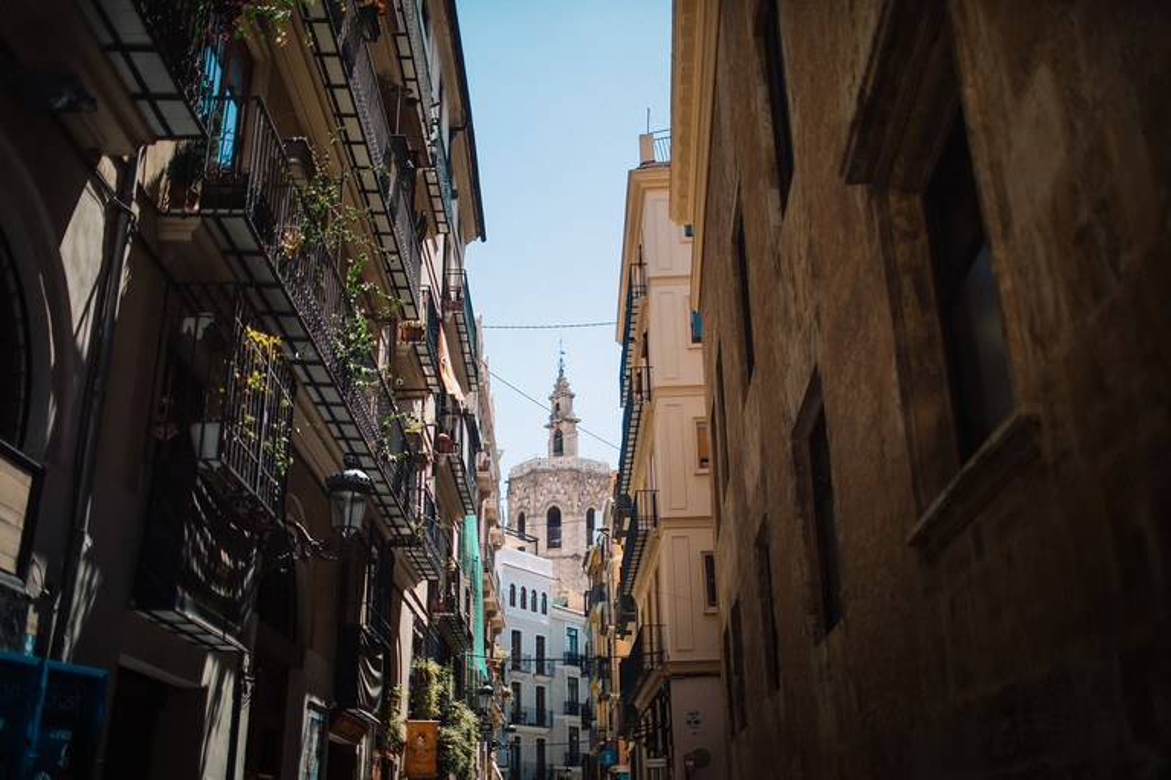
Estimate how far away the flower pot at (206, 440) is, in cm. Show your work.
Edge pixels: (208, 421), (208, 463)
Actual size ~ 33.2 cm
Size in pixels = 463 - 421 = 42 px
Focal length ~ 1040 px
Distance = focal length * actual size / size in pixels = 1040 * 33.2 / 42 = 822.1 cm
